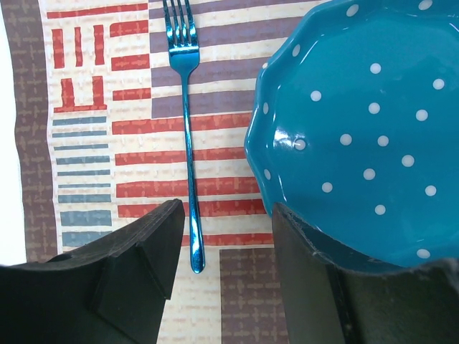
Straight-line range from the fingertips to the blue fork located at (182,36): 5.5 inches.
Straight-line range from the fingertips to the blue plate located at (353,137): 4.4 inches.
